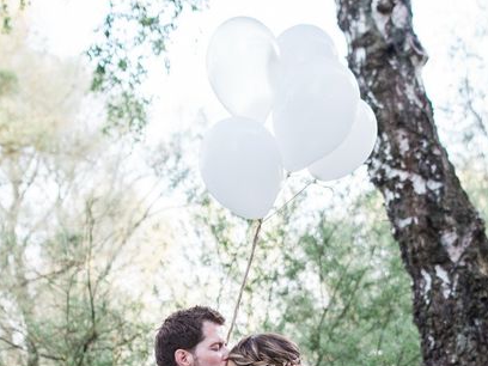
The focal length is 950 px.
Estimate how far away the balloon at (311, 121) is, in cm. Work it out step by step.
Endpoints: (307, 60), (307, 167)
True size ≈ 32.0 cm
Size in pixels = 167 − 60 = 107 px
Depth = focal length × true size / size in pixels = 950 × 32.0 / 107 = 284.1 cm
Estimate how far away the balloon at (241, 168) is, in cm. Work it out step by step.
Endpoints: (241, 117), (241, 218)
True size ≈ 30.3 cm
Size in pixels = 218 − 117 = 101 px
Depth = focal length × true size / size in pixels = 950 × 30.3 / 101 = 285.0 cm
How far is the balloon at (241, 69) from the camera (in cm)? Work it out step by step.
Endpoints: (241, 16), (241, 116)
True size ≈ 32.3 cm
Size in pixels = 116 − 16 = 100 px
Depth = focal length × true size / size in pixels = 950 × 32.3 / 100 = 306.8 cm
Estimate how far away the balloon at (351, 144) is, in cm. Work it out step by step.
Endpoints: (371, 108), (317, 180)
True size ≈ 29.1 cm
Size in pixels = √((371 − 317)² + (180 − 108)²) = 90 px
Depth = focal length × true size / size in pixels = 950 × 29.1 / 90 = 307.2 cm
